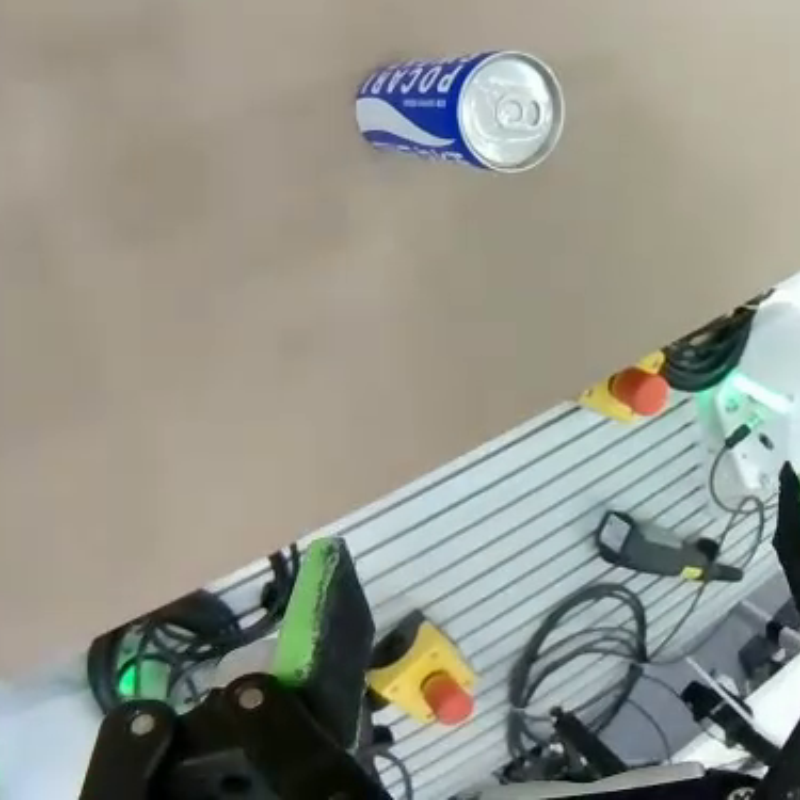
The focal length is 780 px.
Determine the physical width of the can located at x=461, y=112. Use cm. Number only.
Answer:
4.5
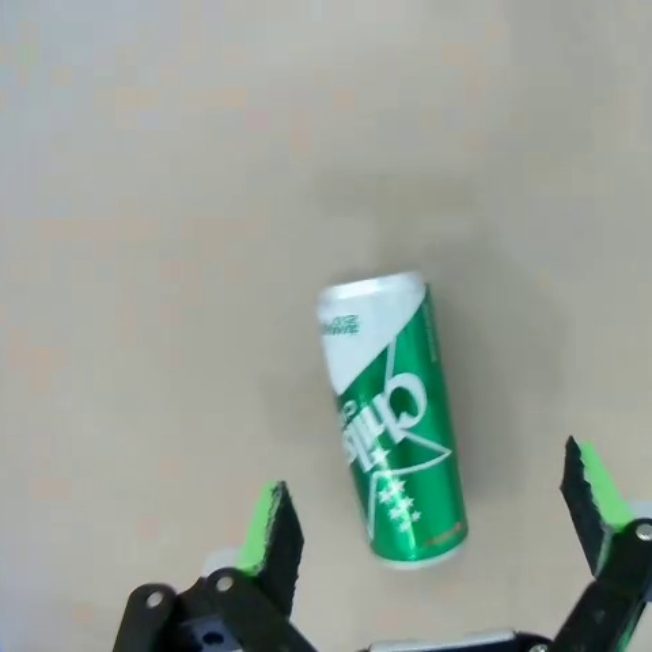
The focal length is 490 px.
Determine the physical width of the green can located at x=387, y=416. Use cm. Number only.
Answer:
4.9
